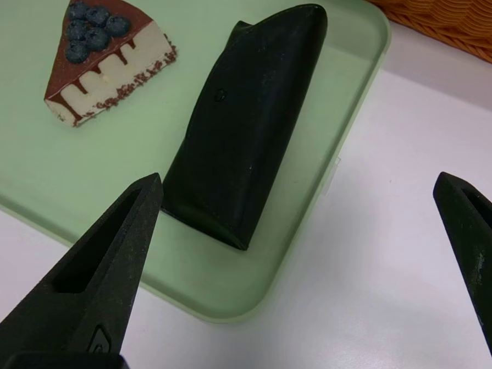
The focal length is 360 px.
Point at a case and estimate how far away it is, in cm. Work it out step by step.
Position in the image: (246, 120)
Edges: (199, 95), (292, 132)
Size in the image = √((292 - 199)² + (132 - 95)²) = 100 px
Real size ≈ 6.8 cm
Depth = focal length × real size / size in the image = 360 × 6.8 / 100 = 24.5 cm
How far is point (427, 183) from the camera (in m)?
0.25
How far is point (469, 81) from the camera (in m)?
0.28
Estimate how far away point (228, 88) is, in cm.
23.7
